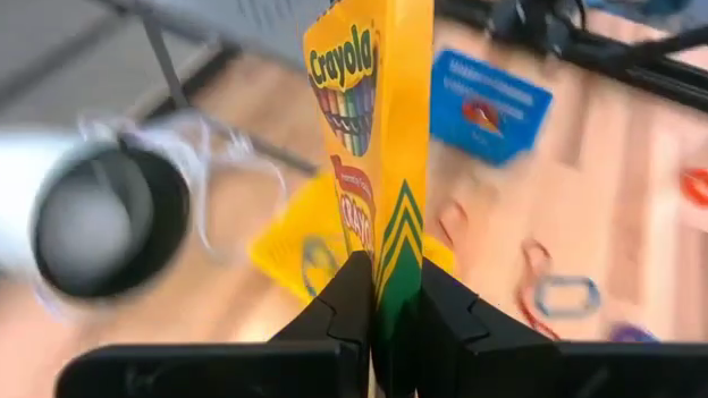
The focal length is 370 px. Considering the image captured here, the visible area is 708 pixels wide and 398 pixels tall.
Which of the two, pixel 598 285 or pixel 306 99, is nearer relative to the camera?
pixel 598 285

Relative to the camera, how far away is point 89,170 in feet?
0.76

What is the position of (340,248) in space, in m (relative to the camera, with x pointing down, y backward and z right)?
(0.052, -0.381, -0.014)

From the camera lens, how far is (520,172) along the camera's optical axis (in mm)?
462

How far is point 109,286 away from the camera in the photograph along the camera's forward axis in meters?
0.24

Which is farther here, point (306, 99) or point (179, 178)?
point (306, 99)

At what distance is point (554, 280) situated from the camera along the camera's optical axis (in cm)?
38.9

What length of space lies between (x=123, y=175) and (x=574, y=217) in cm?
46.2

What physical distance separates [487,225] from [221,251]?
11.50 inches

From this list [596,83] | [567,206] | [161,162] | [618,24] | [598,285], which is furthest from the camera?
[618,24]

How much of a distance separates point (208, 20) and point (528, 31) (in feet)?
1.61

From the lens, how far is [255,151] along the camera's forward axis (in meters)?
0.44

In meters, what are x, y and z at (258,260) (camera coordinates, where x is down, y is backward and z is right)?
(0.053, -0.315, -0.082)

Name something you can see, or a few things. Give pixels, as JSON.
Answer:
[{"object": "yellow-and-green crayon packet", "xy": [369, 132]}]

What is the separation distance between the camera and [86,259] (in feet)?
0.77

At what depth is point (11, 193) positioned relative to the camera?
205mm

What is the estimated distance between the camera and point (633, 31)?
0.64 m

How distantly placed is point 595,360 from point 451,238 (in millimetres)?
381
